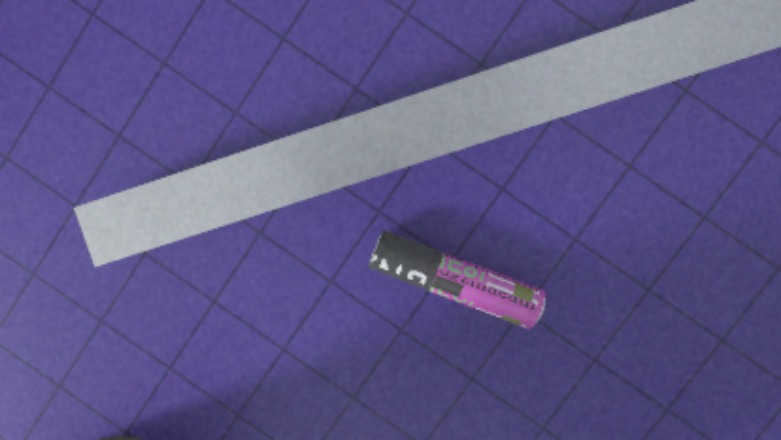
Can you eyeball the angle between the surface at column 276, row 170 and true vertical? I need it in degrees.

About 90°

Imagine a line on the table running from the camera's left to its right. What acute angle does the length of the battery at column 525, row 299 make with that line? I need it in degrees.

About 21°

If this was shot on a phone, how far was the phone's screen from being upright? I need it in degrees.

About 83°

